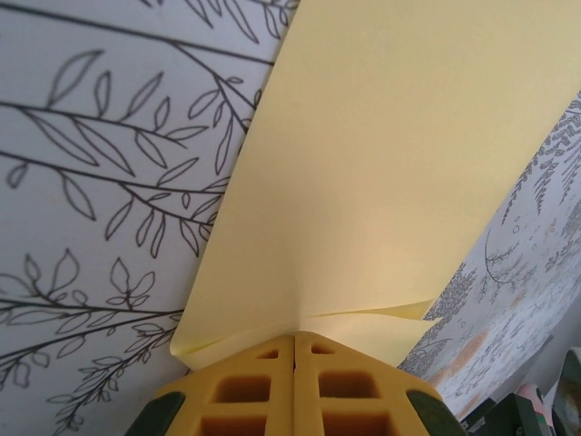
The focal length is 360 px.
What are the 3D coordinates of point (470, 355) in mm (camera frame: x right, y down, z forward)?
(127, 95, 244)

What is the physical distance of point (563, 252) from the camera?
269 mm

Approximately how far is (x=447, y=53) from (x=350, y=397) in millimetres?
74

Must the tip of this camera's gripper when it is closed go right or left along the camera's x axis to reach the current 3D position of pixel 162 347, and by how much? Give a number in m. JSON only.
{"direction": "left", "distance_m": 0.025}

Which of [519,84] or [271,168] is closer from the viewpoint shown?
[271,168]

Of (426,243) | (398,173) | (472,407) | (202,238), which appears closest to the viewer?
(202,238)

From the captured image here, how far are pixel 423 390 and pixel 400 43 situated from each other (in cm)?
6.2

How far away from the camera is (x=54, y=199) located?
0.044 meters

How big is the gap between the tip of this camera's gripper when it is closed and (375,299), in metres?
0.030

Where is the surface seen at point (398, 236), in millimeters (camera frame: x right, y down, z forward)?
(30, 5, 97)

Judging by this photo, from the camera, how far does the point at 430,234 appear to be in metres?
0.108

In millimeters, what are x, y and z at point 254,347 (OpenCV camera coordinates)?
(-7, 30, 82)

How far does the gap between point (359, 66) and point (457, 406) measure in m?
0.358

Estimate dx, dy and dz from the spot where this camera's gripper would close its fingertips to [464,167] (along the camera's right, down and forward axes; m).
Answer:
(0.049, -0.049, 0.007)

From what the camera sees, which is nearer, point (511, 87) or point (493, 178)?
point (511, 87)

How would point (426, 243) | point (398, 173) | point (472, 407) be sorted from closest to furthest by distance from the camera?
point (398, 173) < point (426, 243) < point (472, 407)

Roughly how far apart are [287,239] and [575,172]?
0.604 feet

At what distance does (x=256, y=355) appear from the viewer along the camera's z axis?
78mm

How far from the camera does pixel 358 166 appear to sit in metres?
0.074

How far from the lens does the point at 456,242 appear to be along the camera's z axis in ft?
0.405

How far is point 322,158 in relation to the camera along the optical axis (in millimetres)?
67

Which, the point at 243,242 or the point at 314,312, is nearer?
the point at 243,242

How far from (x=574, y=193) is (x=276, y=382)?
215 mm

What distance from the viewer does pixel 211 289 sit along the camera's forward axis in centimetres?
6.7

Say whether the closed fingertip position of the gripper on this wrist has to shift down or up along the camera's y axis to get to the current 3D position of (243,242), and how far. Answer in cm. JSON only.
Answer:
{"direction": "up", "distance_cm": 3.1}

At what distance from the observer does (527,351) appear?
1.477 feet

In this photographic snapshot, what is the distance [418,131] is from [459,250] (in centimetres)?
6.7
